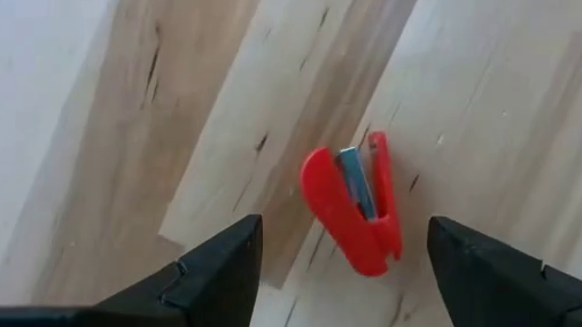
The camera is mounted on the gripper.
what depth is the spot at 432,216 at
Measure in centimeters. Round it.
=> 12
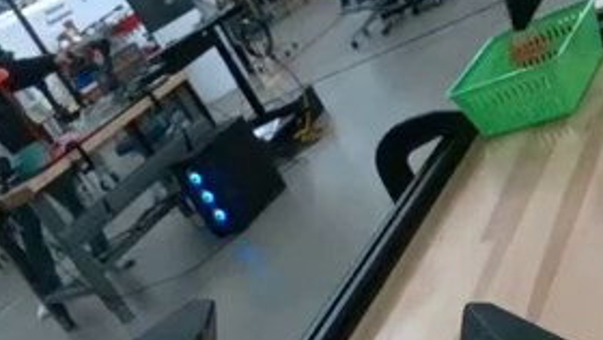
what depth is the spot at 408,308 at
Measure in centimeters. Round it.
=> 47
